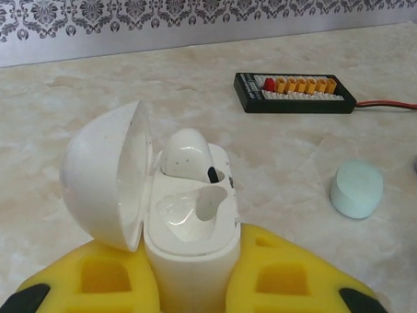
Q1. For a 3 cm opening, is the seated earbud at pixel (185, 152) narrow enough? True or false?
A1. True.

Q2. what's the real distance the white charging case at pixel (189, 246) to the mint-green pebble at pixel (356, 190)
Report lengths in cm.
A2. 29.0 cm

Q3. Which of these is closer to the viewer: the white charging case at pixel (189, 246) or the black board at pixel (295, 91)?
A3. I'd say the white charging case.

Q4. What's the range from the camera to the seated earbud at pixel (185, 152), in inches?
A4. The camera is 3.5 in from the seated earbud at pixel (185, 152).

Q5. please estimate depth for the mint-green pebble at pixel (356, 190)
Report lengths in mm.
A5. Close to 316 mm.

